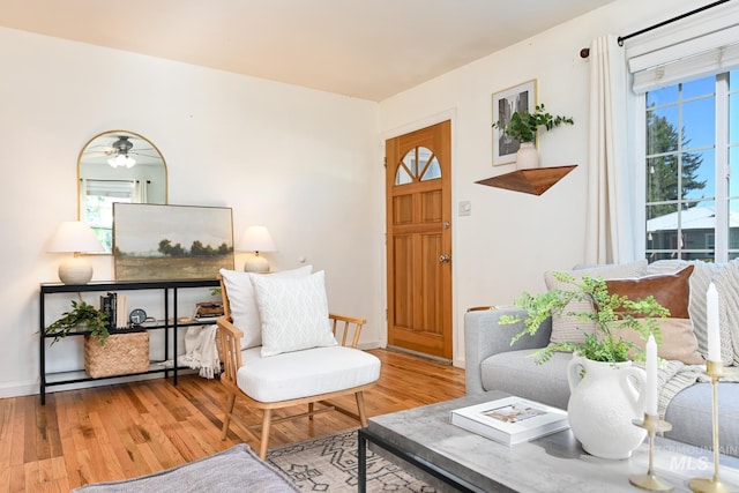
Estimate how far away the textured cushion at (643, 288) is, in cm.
205.3
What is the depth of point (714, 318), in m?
0.996
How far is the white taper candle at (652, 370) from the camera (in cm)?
105.6
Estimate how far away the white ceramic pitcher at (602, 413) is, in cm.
124.1
